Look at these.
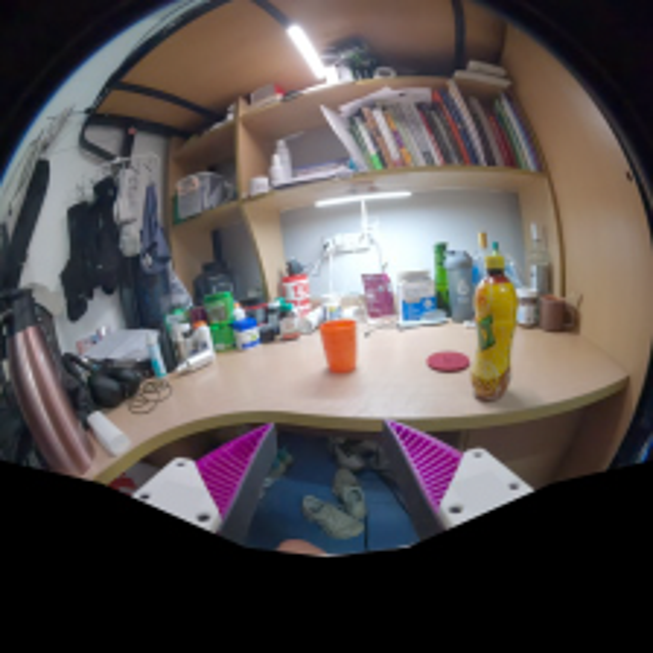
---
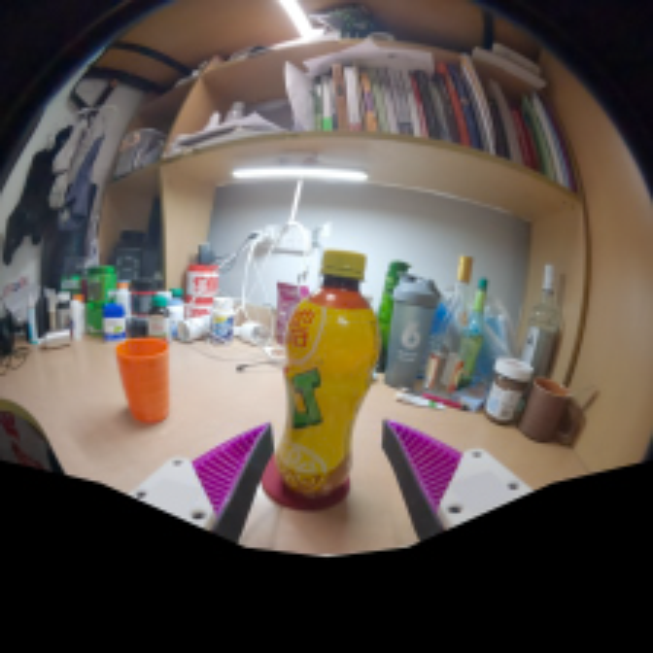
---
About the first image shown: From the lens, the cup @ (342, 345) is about 49 centimeters away.
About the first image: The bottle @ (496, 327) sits 28 centimeters from the camera.
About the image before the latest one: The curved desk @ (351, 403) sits 39 centimeters from the camera.
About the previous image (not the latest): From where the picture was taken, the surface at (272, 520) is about 85 centimeters away.
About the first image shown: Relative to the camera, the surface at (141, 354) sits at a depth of 52 centimeters.
